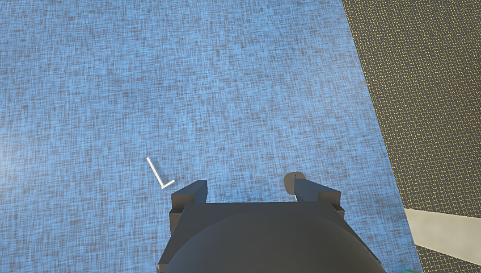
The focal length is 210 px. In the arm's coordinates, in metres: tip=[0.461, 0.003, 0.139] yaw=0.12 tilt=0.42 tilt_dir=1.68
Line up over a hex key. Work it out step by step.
Hex key: at (158, 176)
Spot straight below the gripper: (247, 186)
Gap right in the picture ≈ -0.093 m
Gap up in the picture ≈ 0.011 m
Picture right, in the arm's axes = (cos(yaw), sin(yaw)) = (cos(0.12), sin(0.12)) = (0.993, 0.120)
Picture up, in the arm's axes = (-sin(yaw), cos(yaw)) = (-0.120, 0.993)
Move = gap right · picture right + gap up · picture up = -0.093 · (0.993, 0.120) + 0.011 · (-0.120, 0.993) = (-0.094, 0.000) m
Goal = tip + move = (0.461, 0.003) + (-0.094, 0.000) = (0.367, 0.003) m
Length of the move = √((-0.094)² + 0.000²) = 0.094 m
Already lined up (within 0.02 m)? 0.094 ≥ 0.02, so no
